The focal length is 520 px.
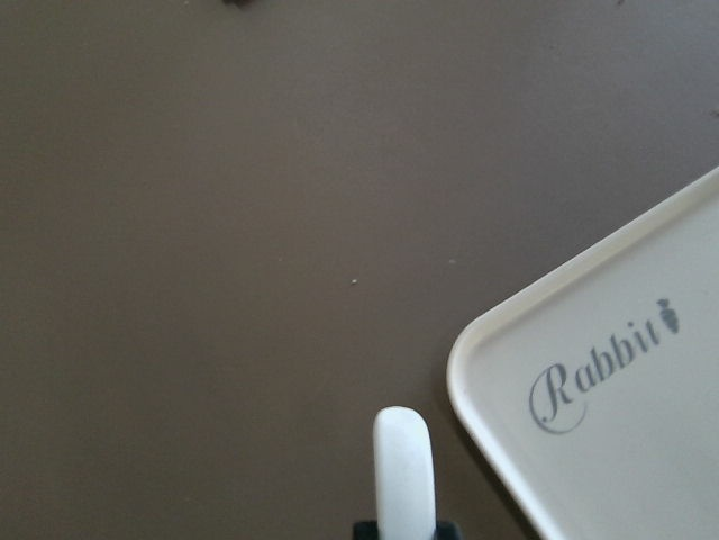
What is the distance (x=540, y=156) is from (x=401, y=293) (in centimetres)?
10.9

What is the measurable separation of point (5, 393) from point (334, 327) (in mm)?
179

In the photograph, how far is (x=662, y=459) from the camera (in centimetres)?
22.4

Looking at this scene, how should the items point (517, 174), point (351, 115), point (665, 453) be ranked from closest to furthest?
point (665, 453)
point (517, 174)
point (351, 115)

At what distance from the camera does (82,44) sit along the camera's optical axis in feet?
1.19

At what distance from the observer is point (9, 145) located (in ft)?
1.10

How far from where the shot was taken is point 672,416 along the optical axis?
0.751 ft

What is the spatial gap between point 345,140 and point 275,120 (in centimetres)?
4.7

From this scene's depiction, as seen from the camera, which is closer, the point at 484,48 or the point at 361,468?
the point at 361,468

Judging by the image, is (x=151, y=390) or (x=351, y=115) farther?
(x=351, y=115)

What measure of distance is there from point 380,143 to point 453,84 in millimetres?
58

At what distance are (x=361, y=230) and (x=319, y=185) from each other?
3.8 centimetres

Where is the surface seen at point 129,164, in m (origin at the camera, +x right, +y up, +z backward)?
(-0.142, 0.063, -0.319)

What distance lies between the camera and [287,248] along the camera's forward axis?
0.28m

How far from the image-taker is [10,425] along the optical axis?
0.27 meters

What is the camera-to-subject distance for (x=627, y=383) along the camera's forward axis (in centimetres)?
23.7

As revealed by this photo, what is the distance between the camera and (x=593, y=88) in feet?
0.98

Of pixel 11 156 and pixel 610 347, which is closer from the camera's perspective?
pixel 610 347

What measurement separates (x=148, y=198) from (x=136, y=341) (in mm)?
86

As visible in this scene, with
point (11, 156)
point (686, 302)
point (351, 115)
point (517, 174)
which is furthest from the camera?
point (11, 156)

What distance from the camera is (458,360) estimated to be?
0.789ft

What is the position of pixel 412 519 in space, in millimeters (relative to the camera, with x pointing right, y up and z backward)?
(14, -69, -143)

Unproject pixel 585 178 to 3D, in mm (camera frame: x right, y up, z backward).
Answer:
(120, 48, -278)
